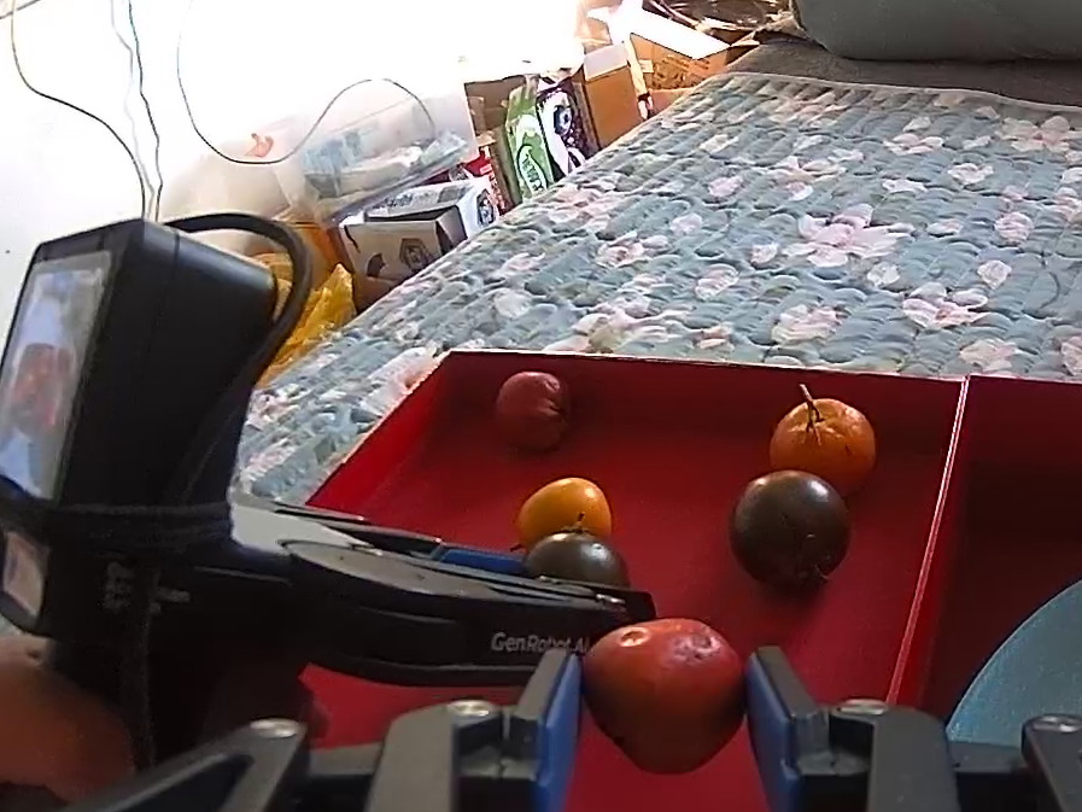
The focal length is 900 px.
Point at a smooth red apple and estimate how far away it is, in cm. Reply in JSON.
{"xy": [666, 711], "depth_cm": 13.4}
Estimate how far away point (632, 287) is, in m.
0.51
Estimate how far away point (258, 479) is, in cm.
41.7
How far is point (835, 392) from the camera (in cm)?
34.7
